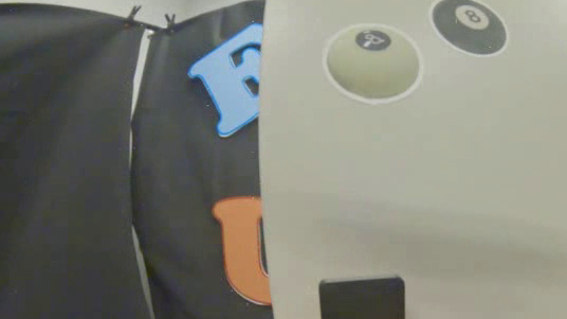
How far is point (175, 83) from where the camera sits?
1019 millimetres

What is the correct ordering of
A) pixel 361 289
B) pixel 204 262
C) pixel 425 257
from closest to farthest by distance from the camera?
pixel 361 289, pixel 425 257, pixel 204 262

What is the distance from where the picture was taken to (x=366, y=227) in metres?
0.14

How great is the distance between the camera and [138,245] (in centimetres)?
101.7

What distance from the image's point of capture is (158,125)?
1.02 meters

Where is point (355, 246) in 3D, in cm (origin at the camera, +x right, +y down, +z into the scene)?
(3.1, 4.2, 14.1)

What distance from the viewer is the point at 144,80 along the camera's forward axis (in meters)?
1.08

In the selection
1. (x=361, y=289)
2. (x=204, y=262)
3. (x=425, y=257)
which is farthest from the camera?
(x=204, y=262)

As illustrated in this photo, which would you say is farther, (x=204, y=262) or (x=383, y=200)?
(x=204, y=262)

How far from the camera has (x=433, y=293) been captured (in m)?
0.13

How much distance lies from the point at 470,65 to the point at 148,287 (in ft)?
3.67

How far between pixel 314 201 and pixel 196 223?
839mm

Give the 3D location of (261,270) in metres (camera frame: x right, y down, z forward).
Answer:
(-0.061, 0.313, 0.828)

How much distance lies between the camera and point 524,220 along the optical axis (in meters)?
0.14

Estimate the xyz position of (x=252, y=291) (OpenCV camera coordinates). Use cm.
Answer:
(-9.2, 38.2, 83.5)

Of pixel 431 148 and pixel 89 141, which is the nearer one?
pixel 431 148

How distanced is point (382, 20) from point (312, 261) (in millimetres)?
141

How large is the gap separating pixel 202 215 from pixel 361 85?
2.725 feet

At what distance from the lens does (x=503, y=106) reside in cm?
14.9

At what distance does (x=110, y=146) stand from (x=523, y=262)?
109.5cm

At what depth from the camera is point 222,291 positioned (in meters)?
0.87

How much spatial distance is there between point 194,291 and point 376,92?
934 millimetres

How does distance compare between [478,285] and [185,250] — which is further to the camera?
[185,250]
